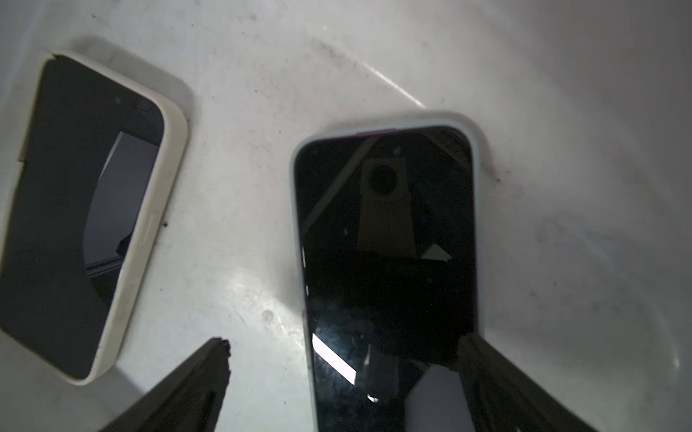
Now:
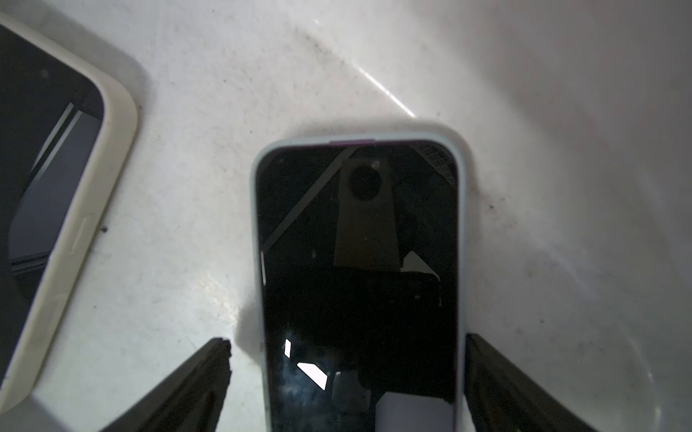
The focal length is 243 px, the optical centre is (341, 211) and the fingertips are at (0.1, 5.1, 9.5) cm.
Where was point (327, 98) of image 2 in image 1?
[343, 96]
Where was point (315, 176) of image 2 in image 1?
[343, 163]
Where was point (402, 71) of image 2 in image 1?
[408, 65]
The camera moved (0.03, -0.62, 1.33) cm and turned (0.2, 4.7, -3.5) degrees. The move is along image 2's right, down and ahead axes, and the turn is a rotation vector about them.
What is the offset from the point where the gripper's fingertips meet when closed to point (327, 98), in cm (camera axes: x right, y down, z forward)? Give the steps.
Same point in image 1: (343, 96)
Lens distortion: small
Corrected for the turn = (343, 96) rotated by (-0.2, -4.7, 3.5) degrees = (330, 97)
Parallax in x = 330 - 327 = 3 px, too small to triangulate
Estimated depth ≈ 8.8 cm
Right of the camera ≈ -0.5 cm
Down from the camera ≈ -3.8 cm
From the fingertips = (right, down, depth) - fingertips = (-0.5, -3.8, 8.8) - (0.1, 5.1, 9.5) = (-0.6, -8.9, -0.7) cm
Would the fingertips close on that exact spot? no
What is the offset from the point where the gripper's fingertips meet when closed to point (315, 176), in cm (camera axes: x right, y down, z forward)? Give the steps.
Same point in image 1: (343, 163)
Lens distortion: small, but non-square pixels can throw off triangulation
Estimated depth ≈ 8.3 cm
Right of the camera = (x - centre x) * depth / focal length = (315 - 341) * 8.3 / 243 = -0.9 cm
Down from the camera = (y - centre y) * depth / focal length = (176 - 211) * 8.3 / 243 = -1.2 cm
From the fingertips = (right, down, depth) - fingertips = (-0.9, -1.2, 8.3) - (0.1, 5.1, 9.5) = (-1.0, -6.3, -1.2) cm
Would the fingertips close on that exact spot? no
